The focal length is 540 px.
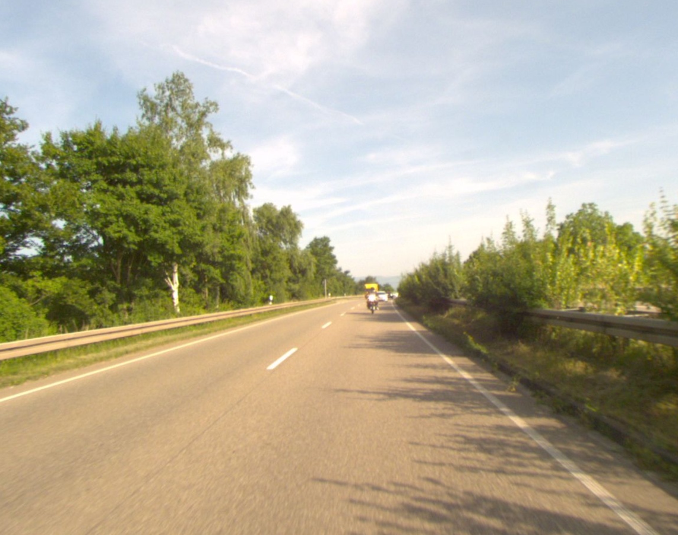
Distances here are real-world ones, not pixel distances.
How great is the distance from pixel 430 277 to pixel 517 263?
50.4ft

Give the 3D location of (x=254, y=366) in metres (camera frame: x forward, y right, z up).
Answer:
(12.24, -1.89, -2.26)

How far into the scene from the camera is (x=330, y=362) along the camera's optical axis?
12.4m

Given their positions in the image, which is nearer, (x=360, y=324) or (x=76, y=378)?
(x=76, y=378)

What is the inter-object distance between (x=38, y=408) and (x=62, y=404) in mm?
343

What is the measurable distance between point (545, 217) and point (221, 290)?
3286 cm

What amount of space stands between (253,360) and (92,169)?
1178 centimetres

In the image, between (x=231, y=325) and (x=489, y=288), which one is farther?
(x=231, y=325)

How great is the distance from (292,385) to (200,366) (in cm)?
372

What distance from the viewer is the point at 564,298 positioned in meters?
10.7

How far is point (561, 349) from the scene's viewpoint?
976cm

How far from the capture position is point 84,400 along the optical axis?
9030mm

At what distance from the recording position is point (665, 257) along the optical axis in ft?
19.9

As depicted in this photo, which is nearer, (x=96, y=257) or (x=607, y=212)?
(x=96, y=257)

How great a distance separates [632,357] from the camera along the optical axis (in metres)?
7.79

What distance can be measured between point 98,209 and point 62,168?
3.16 metres

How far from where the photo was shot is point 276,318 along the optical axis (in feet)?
108

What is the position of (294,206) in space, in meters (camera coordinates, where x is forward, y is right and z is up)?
(63.27, -5.12, 6.88)

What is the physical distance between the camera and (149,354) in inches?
607

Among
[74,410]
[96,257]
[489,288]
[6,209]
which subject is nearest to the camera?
[74,410]

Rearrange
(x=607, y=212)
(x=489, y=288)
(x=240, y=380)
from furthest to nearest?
1. (x=607, y=212)
2. (x=489, y=288)
3. (x=240, y=380)

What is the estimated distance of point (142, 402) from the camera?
8.61m

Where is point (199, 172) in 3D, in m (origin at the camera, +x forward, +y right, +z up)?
(24.98, -6.28, 4.25)
